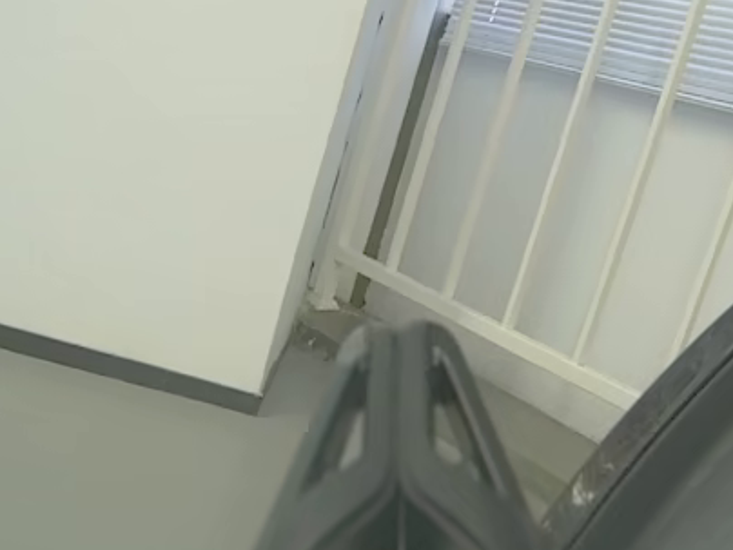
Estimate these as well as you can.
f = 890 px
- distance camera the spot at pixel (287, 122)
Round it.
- Maybe 1.46 metres.
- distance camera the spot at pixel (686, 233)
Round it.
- Maybe 1.37 metres.
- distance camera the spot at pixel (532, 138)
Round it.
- Maybe 1.56 metres.
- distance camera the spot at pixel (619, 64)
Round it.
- Maybe 1.45 metres.
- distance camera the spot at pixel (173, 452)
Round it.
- Maybe 1.39 metres.
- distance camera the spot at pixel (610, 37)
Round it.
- Maybe 1.47 metres.
